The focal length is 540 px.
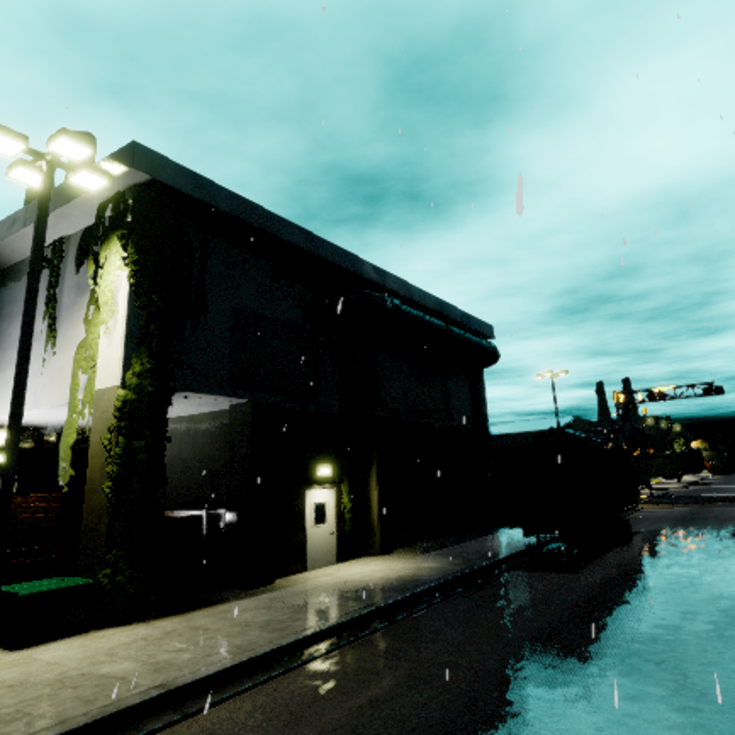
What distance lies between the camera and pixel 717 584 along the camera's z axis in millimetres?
13122

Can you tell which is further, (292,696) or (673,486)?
(673,486)

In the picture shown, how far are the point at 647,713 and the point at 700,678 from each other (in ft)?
5.11

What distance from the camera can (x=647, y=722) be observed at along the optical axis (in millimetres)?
6463

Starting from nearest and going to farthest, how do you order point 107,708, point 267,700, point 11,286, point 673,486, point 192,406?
point 107,708 → point 267,700 → point 192,406 → point 11,286 → point 673,486

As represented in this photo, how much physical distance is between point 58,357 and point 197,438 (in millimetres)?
4609

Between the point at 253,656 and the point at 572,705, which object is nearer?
the point at 572,705

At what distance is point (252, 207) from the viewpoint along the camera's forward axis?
1574 centimetres

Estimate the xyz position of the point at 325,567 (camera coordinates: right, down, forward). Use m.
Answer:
(-1.30, 6.26, 17.81)

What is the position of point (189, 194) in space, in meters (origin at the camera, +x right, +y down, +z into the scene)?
(-4.56, -4.51, 13.92)

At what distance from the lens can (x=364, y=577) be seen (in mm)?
15528

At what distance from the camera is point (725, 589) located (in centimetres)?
1256

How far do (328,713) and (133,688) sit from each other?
281 centimetres

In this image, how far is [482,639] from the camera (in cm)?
1010

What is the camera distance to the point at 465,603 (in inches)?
509

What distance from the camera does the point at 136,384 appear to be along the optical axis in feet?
41.7

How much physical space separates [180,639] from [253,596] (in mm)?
3595

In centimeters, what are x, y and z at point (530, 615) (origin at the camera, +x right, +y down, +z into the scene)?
(340, 507, 1149)

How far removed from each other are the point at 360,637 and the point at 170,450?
33.3 feet

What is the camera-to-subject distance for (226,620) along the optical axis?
1163 cm

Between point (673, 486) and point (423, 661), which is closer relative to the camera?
point (423, 661)

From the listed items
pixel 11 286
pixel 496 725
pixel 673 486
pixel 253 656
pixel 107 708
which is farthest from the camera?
pixel 673 486

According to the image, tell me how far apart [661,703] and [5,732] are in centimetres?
785
